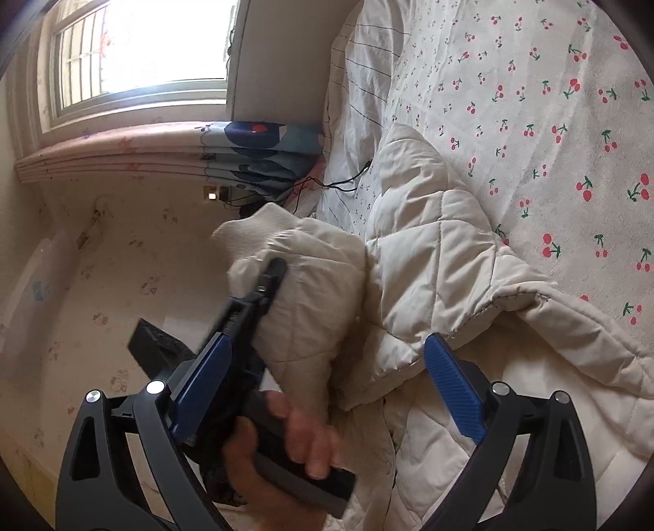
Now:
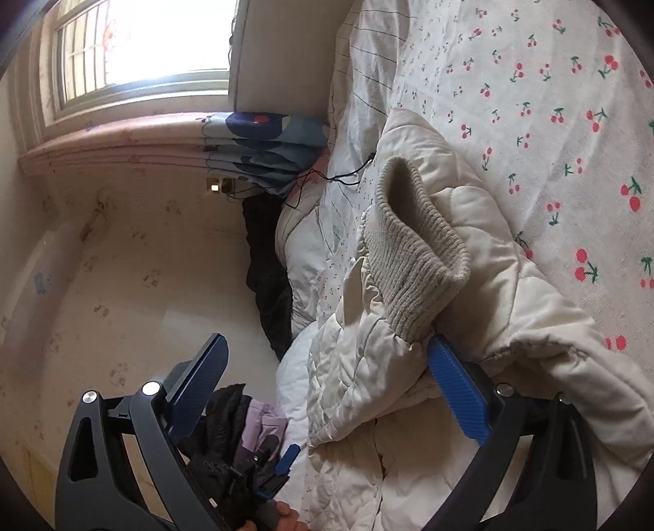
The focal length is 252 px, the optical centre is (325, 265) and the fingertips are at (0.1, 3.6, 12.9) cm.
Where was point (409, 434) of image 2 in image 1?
[417, 408]
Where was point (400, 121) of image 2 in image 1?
[400, 135]
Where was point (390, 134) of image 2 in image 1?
[391, 146]
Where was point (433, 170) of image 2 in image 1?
[427, 176]
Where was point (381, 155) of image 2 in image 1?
[382, 163]
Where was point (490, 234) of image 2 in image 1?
[473, 225]
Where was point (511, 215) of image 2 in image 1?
[491, 211]
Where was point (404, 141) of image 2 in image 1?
[403, 152]
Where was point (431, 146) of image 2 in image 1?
[426, 156]
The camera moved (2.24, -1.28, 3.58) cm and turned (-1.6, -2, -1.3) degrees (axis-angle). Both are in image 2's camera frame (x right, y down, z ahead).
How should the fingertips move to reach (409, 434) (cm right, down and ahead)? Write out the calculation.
Same point in image 1: (417, 408)
Lens distortion: too large to triangulate
Depth ≈ 16.8 cm
Right of the camera ≈ 7.1 cm
Down from the camera ≈ 14.3 cm
Offset = (right, down, depth) - fingertips = (7.1, 14.3, 16.8) - (0.1, 3.6, 12.9) = (7.0, 10.7, 3.9) cm
Is that point where the fingertips would close? no
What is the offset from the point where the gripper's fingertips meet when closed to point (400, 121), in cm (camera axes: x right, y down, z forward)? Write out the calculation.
Same point in image 1: (400, 135)
Lens distortion: large, but it mostly cancels out here
Corrected for the turn = (400, 135) rotated by (1.6, 2, 1.3) degrees = (414, 126)
Disparity in x = 414 - 400 = 14 px
Pixels from centre = 414 - 325 = 89 px
Depth = (focal length * move right - pixels from centre * move ahead) / disparity = (252 * 2.24 - 89 * 3.58) / 14 = (564.48 - 318.62) / 14 = 245.86 / 14 = 17.6 cm
Right of the camera ≈ 6.2 cm
Down from the camera ≈ -12.0 cm
Offset = (right, down, depth) - fingertips = (6.2, -12.0, 17.6) - (0.1, 3.6, 12.9) = (6.1, -15.6, 4.7) cm
Is that point where the fingertips would close? no
